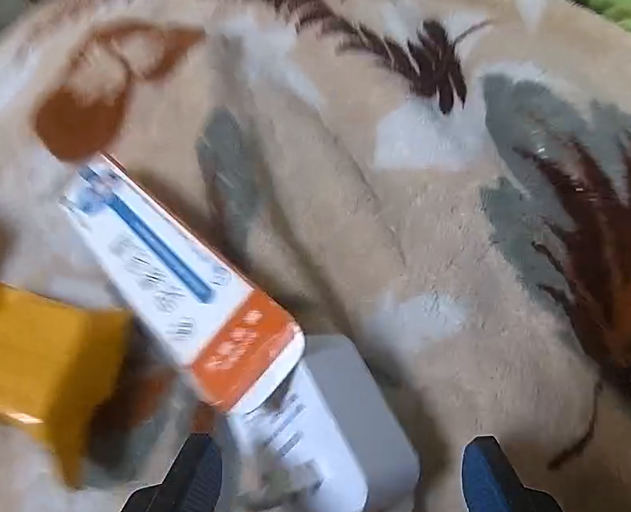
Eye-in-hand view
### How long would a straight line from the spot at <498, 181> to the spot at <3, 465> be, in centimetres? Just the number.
22.1

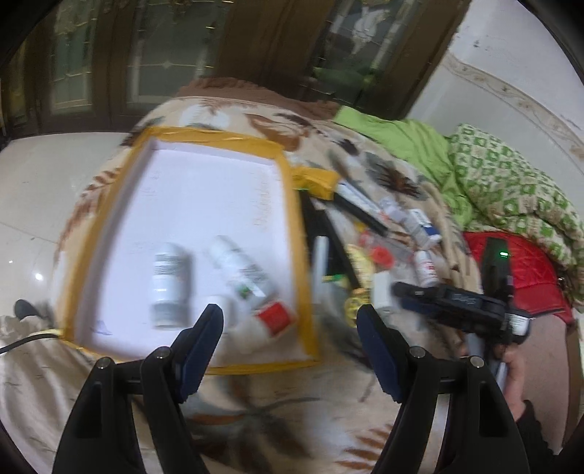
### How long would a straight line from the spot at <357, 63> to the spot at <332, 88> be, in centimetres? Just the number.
18.3

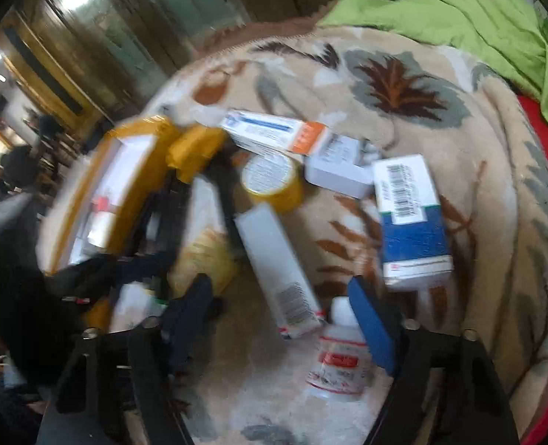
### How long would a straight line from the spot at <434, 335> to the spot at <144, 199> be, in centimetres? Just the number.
28.7

